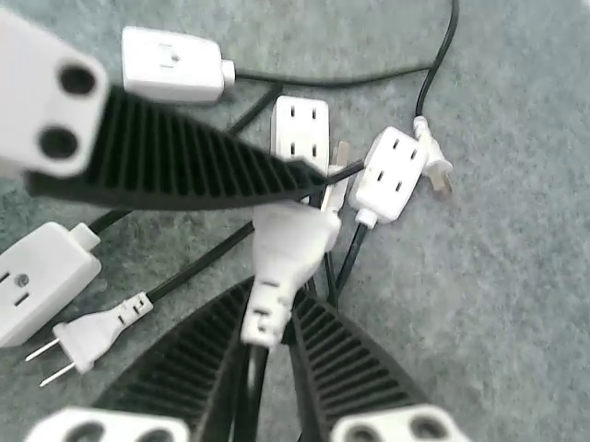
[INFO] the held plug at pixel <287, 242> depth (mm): 116
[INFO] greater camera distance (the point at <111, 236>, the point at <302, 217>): point at <111, 236>
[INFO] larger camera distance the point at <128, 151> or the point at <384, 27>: point at <384, 27>
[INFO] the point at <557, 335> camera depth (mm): 253
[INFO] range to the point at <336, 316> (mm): 110
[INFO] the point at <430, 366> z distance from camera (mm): 229
